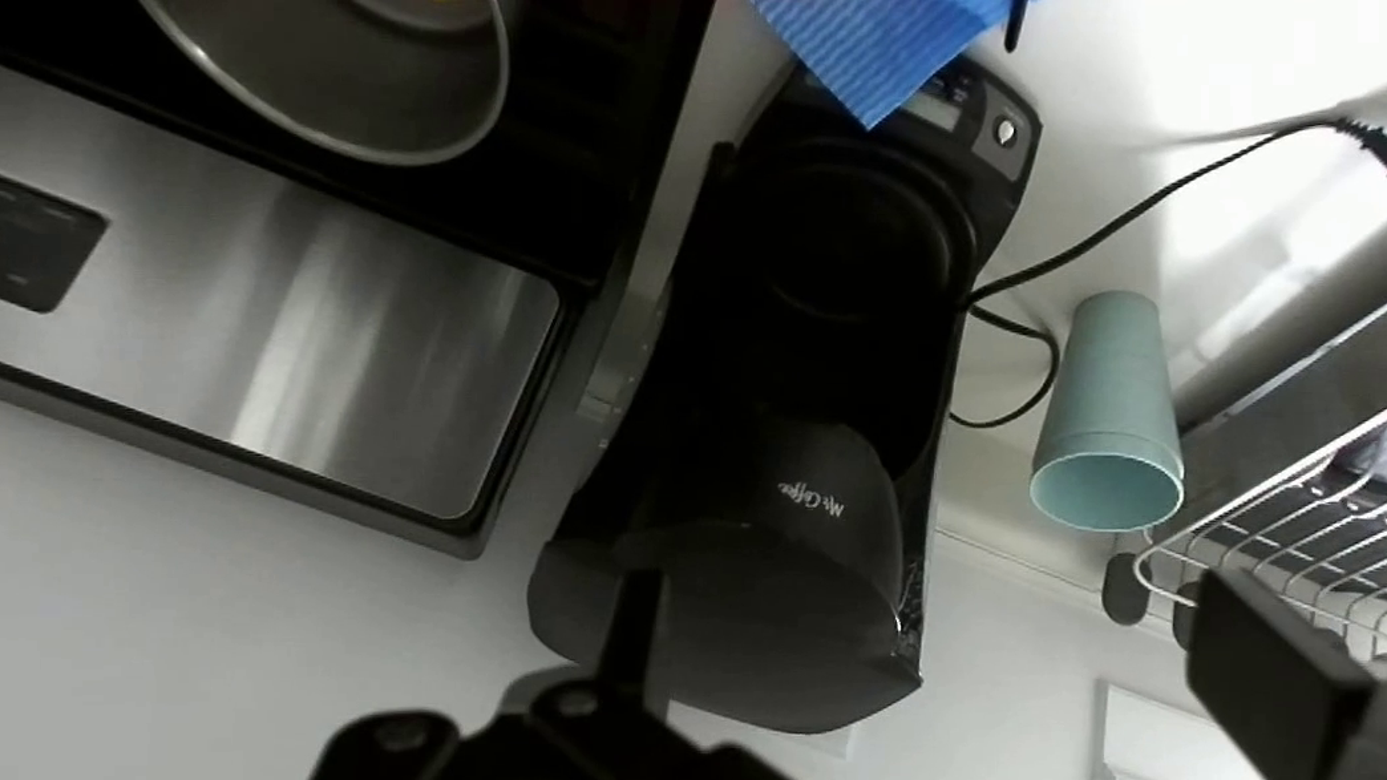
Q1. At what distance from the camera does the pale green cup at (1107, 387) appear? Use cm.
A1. 59.7 cm

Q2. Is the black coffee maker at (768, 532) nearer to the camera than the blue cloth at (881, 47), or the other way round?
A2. The black coffee maker

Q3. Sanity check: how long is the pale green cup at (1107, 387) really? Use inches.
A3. 6.4 in

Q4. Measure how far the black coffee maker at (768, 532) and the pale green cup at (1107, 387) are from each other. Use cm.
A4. 28.2 cm

